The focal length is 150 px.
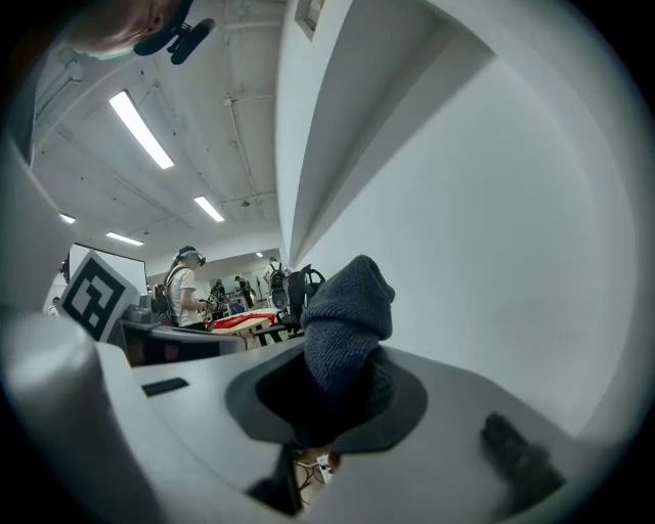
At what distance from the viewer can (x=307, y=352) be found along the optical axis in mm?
71

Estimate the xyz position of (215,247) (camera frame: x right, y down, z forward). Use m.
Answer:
(-3.376, -0.376, 3.879)

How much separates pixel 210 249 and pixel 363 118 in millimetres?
5031

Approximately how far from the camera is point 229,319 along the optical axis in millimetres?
1605

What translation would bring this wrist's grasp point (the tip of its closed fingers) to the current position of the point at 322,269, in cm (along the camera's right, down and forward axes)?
(-6.1, 2.6, 115.2)

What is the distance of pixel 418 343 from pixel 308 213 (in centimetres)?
93.4

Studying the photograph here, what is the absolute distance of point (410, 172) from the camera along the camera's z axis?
0.967ft

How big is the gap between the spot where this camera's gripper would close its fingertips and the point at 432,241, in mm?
300

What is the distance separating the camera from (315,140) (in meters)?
0.41

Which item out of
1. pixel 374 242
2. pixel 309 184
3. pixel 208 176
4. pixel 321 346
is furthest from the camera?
pixel 208 176

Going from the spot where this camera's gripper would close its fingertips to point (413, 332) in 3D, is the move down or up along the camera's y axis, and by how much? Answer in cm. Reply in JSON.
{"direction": "down", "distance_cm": 15.1}

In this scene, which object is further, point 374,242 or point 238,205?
point 238,205

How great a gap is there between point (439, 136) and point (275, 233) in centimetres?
461.8

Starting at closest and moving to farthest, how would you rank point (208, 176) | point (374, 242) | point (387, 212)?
point (387, 212) < point (374, 242) < point (208, 176)

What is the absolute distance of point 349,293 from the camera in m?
0.08

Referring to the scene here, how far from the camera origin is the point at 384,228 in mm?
432

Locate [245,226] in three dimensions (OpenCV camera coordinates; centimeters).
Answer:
(-254.0, -98.5, 415.7)

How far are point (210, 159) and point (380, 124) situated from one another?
9.720ft

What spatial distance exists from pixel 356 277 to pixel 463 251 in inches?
10.47

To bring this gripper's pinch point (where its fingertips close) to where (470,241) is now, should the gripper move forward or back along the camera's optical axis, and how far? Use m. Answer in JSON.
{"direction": "forward", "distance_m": 0.104}

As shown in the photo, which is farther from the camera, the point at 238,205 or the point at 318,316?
the point at 238,205

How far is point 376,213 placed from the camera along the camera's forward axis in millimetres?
453

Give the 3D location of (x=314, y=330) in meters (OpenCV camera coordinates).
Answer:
(-0.008, 0.035, 0.073)

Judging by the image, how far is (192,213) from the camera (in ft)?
9.89

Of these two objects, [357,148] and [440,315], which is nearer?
[440,315]

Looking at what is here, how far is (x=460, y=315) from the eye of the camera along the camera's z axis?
0.24 meters

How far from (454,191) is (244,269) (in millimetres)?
4964
